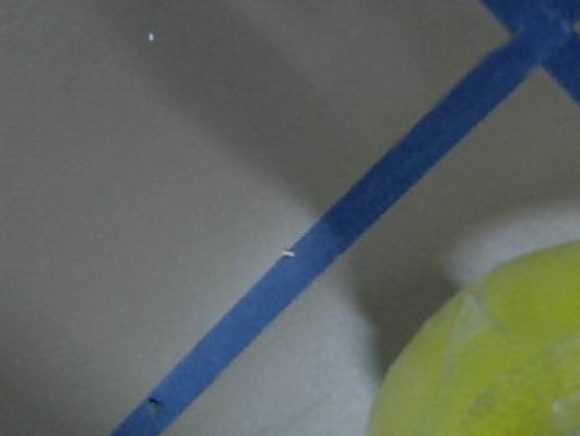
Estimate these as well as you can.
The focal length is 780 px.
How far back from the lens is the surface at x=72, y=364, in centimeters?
21.6

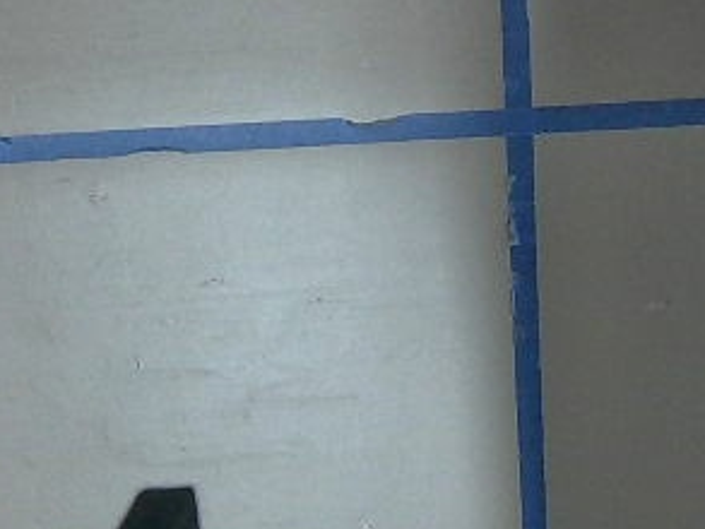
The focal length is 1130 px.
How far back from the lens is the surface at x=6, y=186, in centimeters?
43.1

